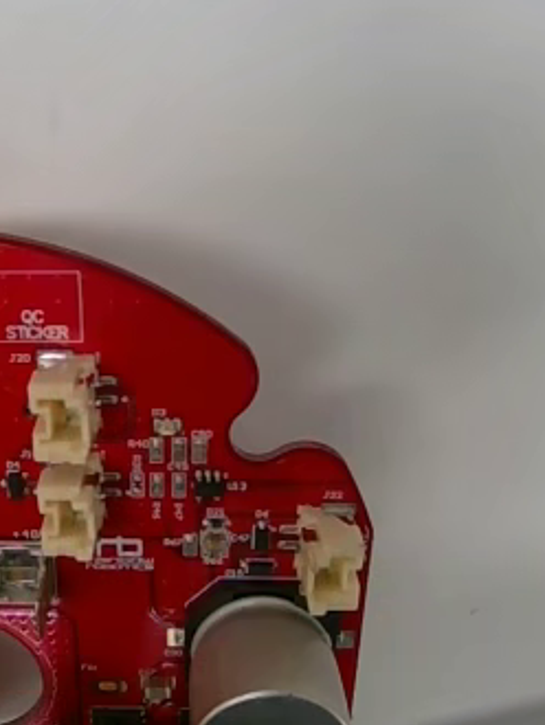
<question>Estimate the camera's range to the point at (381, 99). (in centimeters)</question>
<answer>10.5 cm</answer>
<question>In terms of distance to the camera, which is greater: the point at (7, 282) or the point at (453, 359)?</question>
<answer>the point at (453, 359)</answer>
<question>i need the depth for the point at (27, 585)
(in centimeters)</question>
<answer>9.7 cm</answer>
